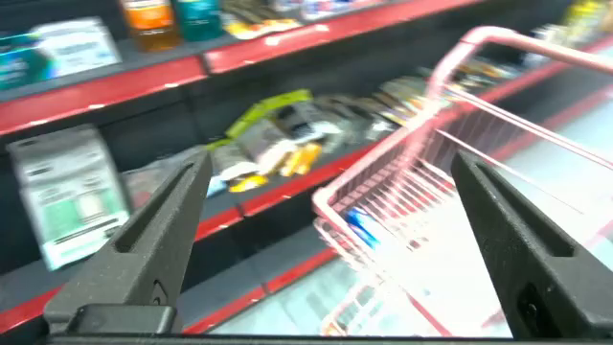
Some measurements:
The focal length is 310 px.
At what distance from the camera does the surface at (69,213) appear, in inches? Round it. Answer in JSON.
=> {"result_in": 30}
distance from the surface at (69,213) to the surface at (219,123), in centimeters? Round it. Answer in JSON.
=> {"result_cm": 48}
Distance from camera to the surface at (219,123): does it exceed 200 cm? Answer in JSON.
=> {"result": false}
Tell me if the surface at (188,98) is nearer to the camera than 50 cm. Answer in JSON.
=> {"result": false}
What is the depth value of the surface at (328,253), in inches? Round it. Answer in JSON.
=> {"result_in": 48}
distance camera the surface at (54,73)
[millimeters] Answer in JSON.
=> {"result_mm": 508}
